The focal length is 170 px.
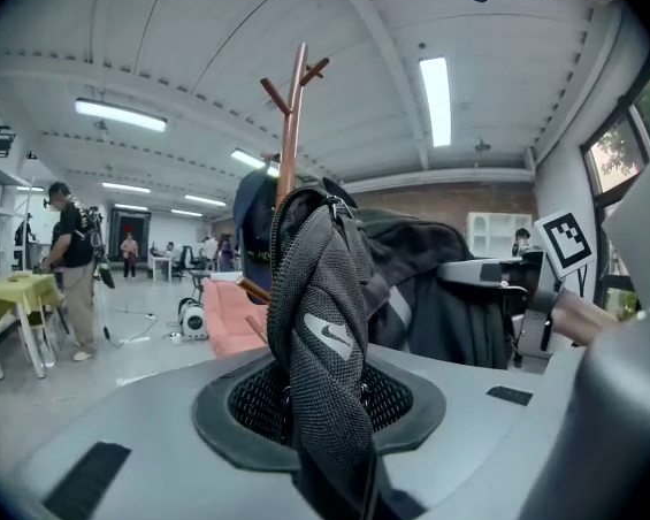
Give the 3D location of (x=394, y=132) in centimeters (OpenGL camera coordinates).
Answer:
(99.4, 178.7, -207.0)

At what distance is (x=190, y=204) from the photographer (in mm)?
4291

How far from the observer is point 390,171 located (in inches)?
126.20

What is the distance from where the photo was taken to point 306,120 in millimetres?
1953

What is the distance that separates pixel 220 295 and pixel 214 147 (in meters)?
2.733

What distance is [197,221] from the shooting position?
476.6 cm

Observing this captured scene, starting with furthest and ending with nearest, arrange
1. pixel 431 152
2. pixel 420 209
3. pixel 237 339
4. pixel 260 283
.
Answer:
pixel 420 209
pixel 431 152
pixel 237 339
pixel 260 283

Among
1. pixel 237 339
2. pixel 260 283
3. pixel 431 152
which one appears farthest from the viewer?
pixel 431 152

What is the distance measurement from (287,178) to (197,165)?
4142 mm

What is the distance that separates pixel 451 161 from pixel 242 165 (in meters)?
3.991

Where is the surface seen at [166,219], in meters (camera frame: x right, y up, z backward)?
(-5.047, 1.313, -4.271)

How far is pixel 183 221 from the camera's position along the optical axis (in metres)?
4.440

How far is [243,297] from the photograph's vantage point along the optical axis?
1.488m

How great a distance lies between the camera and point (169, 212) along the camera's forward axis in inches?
170.22

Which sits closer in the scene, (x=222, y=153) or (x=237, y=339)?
(x=237, y=339)

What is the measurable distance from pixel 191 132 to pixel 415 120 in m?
3.150

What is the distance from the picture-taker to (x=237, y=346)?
1080mm

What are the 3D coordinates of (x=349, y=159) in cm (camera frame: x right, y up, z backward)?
(45.8, 184.1, -293.0)

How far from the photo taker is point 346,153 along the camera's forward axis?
2.747 m

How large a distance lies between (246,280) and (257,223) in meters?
0.117

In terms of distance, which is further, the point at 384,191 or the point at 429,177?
the point at 384,191

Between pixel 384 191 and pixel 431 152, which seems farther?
pixel 384 191

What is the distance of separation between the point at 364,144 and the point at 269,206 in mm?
2823
